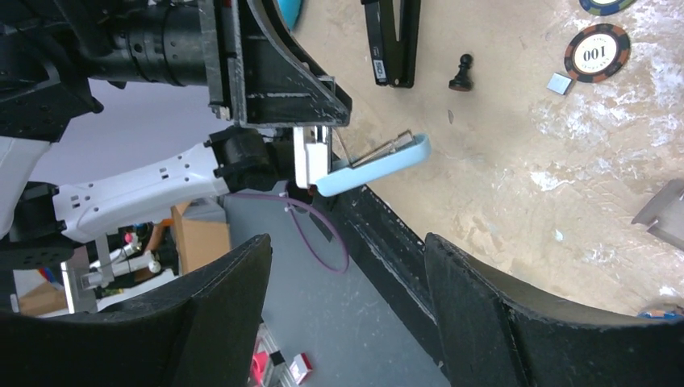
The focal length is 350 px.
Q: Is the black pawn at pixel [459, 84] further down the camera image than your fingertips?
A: No.
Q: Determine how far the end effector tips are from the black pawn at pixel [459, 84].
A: 24.3 centimeters.
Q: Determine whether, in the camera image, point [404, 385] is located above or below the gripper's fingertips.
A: Below.
